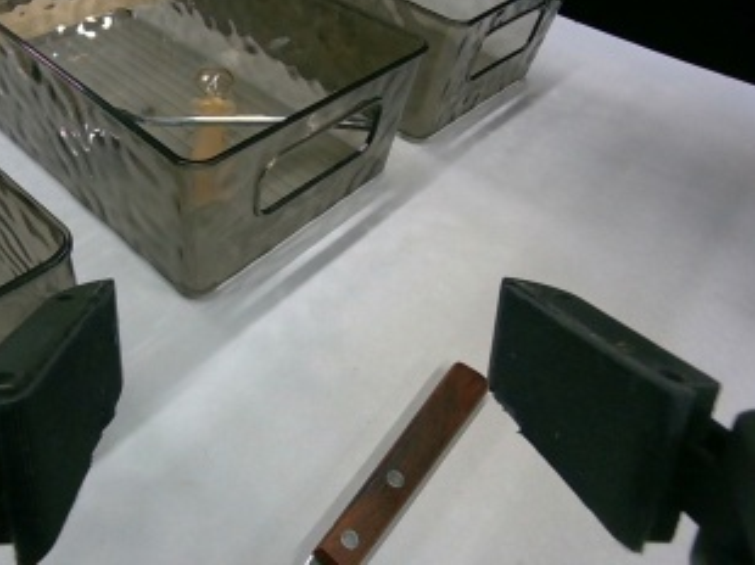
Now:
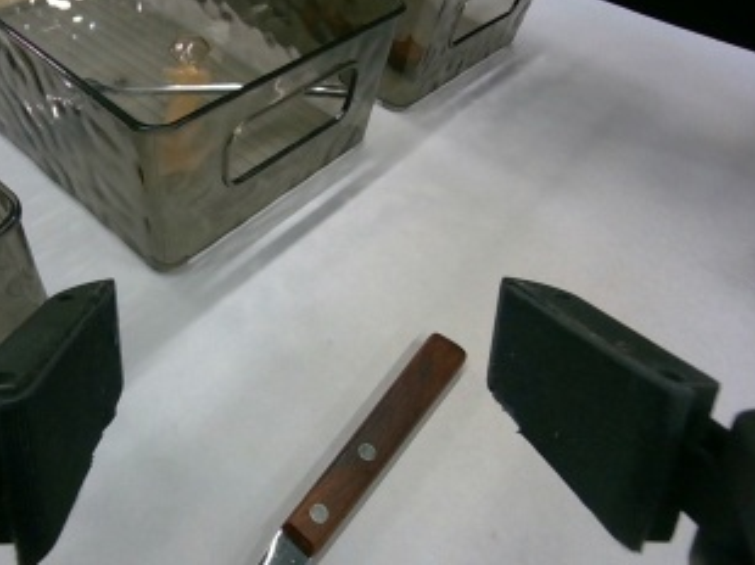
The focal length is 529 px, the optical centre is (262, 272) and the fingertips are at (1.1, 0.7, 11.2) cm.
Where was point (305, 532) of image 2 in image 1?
[336, 558]
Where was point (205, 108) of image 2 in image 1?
[242, 144]
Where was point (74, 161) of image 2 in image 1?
[108, 190]
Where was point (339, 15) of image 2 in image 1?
[361, 50]
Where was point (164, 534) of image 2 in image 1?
[197, 557]
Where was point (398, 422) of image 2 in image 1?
[424, 449]
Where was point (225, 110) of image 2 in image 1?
[260, 146]
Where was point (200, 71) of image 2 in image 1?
[226, 102]
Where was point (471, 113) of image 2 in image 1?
[487, 145]
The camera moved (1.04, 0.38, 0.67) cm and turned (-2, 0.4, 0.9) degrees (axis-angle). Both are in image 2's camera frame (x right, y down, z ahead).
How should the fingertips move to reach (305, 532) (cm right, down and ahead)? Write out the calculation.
In image 1: (336, 558)
Lens distortion: small
Corrected for the turn = (336, 558) rotated by (2, -0.4, -0.9) degrees = (335, 533)
Parallax in x = 335 - 305 = 30 px
Pixels from centre = 335 - 262 = 73 px
Depth = (focal length * move right - pixels from centre * move ahead) / parallax = (529 * 1.04 - 73 * 0.67) / 30 = (550.16 - 48.91) / 30 = 501.25 / 30 = 16.7 cm
Right of the camera = (x - centre x) * depth / focal length = (305 - 262) * 16.7 / 529 = 1.4 cm
Down from the camera = (y - centre y) * depth / focal length = (532 - 272) * 16.7 / 529 = 8.2 cm
From the fingertips = (right, down, depth) - fingertips = (1.4, 8.2, 16.7) - (1.1, 0.7, 11.2) = (0.3, 7.5, 5.5) cm
Between the fingers? no
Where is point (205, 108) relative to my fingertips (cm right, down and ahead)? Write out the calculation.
In image 1: (242, 144)
Lens distortion: small
Corrected for the turn = (242, 144) rotated by (2, -0.4, -0.9) degrees = (236, 125)
Parallax in x = 236 - 205 = 31 px
Pixels from centre = 236 - 262 = -26 px
Depth = (focal length * move right - pixels from centre * move ahead) / parallax = (529 * 1.04 - (-26) * 0.67) / 31 = (550.16 - (-17.42)) / 31 = 567.58 / 31 = 18.3 cm
Right of the camera = (x - centre x) * depth / focal length = (205 - 262) * 18.3 / 529 = -2.0 cm
Down from the camera = (y - centre y) * depth / focal length = (108 - 272) * 18.3 / 529 = -5.7 cm
From the fingertips = (right, down, depth) - fingertips = (-2.0, -5.7, 18.3) - (1.1, 0.7, 11.2) = (-3.1, -6.4, 7.1) cm
Between the fingers? no
